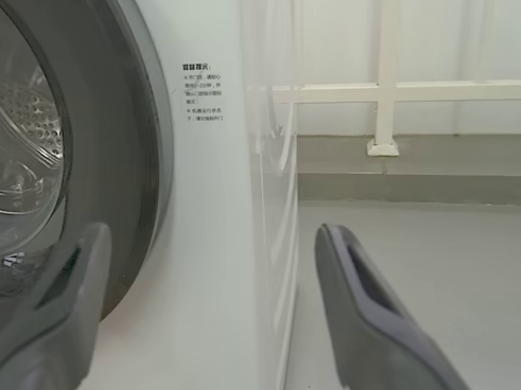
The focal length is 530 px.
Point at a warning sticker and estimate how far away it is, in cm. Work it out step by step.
Position in the image: (203, 94)
Edges: (201, 63), (204, 121)
Size in pixels = √((204 − 201)² + (121 − 63)²) = 58 px
True size ≈ 4.7 cm
Depth = focal length × true size ÷ size in pixels = 530 × 4.7 ÷ 58 = 42.9 cm
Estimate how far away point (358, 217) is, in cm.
120.3
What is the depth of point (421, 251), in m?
1.06
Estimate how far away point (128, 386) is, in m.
0.56
